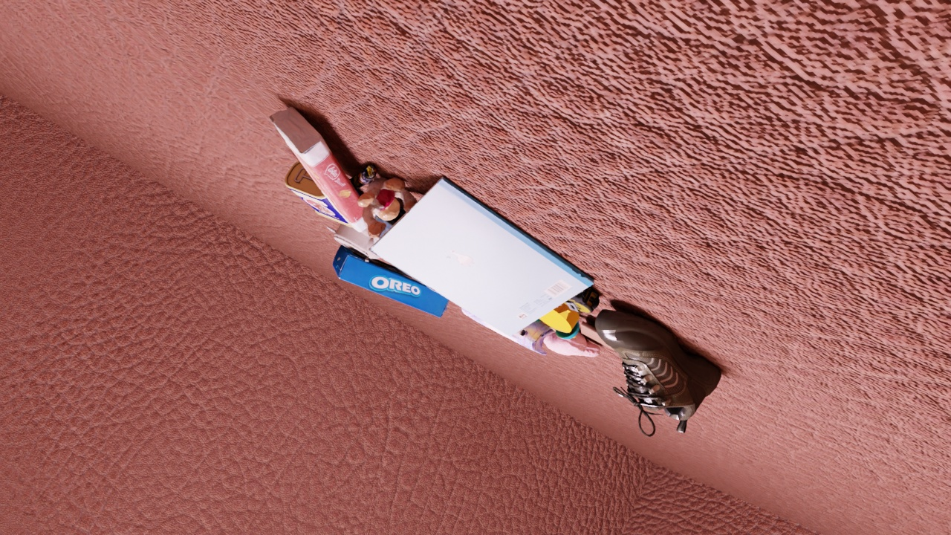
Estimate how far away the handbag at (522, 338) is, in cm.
123.8
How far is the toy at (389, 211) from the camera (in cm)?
95.7
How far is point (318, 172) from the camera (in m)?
0.92
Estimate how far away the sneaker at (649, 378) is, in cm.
98.9
